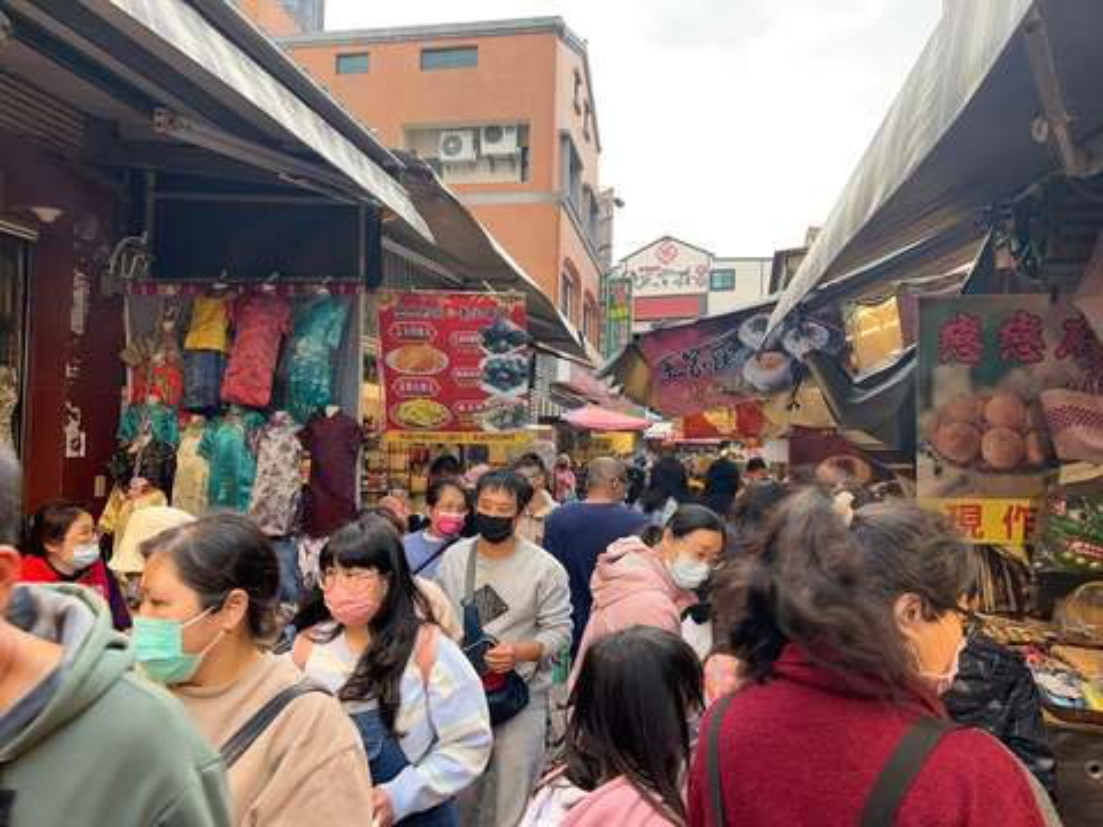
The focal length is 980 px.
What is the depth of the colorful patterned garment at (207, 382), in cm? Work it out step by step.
Opposite edges: (204, 350), (202, 414)
True span ≈ 38.3 cm
Span in pixels = sqrt((204 - 202)^2 + (414 - 350)^2) = 64 px
Distance from the camera = focal length * true span / span in pixels = 980 * 38.3 / 64 = 586.5 cm
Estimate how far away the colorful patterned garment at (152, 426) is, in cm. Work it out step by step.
Opposite edges: (118, 426), (179, 426)
True span ≈ 36.5 cm
Span in pixels = 179 - 118 = 61 px
Distance from the camera = focal length * true span / span in pixels = 980 * 36.5 / 61 = 586.4 cm
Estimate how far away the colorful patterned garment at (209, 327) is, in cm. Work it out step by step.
Opposite edges: (206, 294), (206, 351)
True span ≈ 34.2 cm
Span in pixels = 351 - 294 = 57 px
Distance from the camera = focal length * true span / span in pixels = 980 * 34.2 / 57 = 588.0 cm
